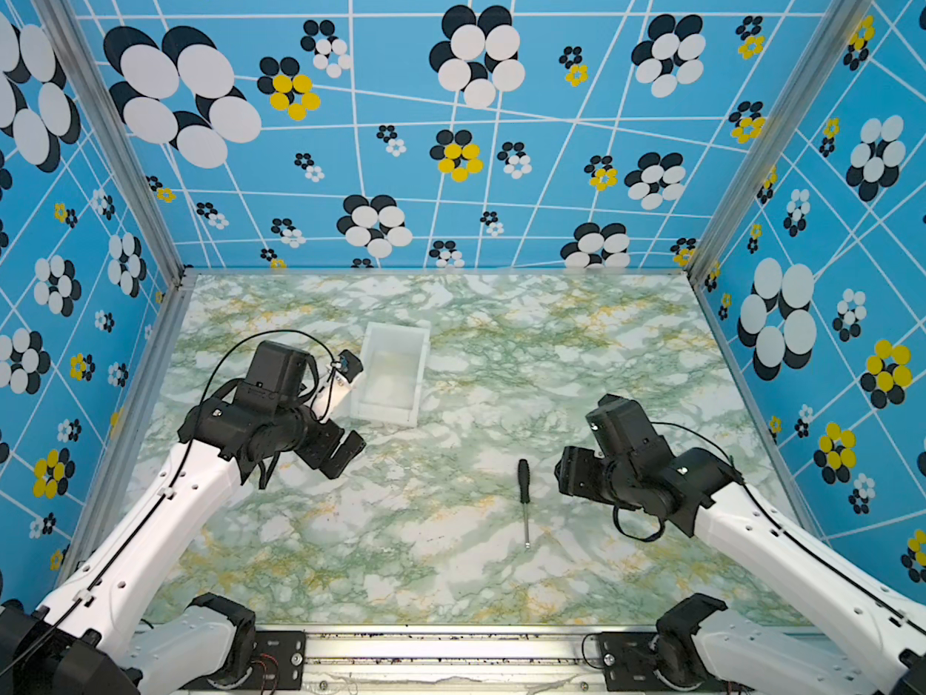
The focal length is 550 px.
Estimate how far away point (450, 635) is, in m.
0.784
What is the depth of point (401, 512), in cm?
88.7
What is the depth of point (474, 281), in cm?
121.7
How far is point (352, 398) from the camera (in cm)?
95.8
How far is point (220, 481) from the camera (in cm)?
50.9
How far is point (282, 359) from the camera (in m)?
0.601
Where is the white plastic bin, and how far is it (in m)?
(394, 355), 1.078 m
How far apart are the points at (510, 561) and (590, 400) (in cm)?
34.0
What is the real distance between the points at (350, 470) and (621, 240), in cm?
76.8
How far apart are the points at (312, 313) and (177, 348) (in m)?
0.277
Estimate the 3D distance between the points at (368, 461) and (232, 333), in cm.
40.4
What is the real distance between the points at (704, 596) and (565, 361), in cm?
47.7
